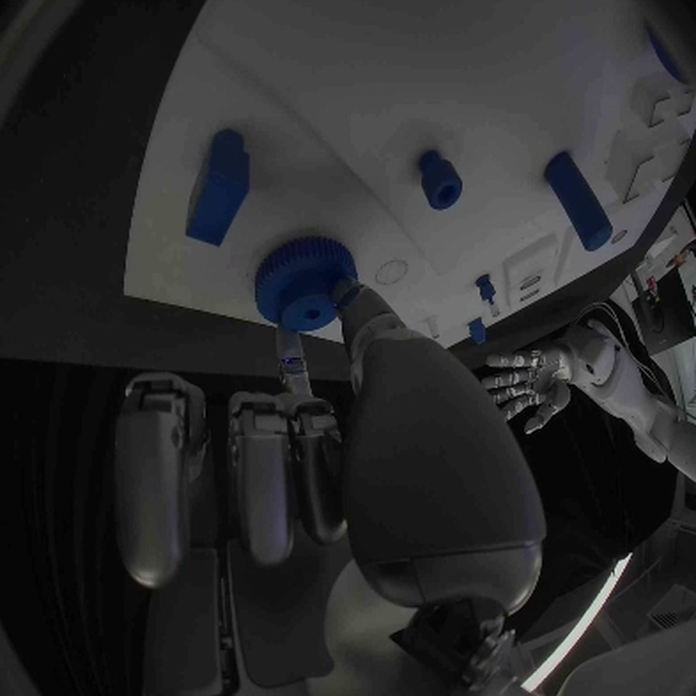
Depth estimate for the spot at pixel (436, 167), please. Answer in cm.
7.1 centimeters
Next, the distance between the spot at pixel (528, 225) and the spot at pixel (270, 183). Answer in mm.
174 millimeters
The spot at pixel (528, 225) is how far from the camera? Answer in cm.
13.9 centimeters
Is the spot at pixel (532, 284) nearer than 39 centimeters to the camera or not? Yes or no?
Yes
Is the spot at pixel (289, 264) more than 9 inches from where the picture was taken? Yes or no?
No
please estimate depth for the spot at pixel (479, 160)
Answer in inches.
3.0 inches
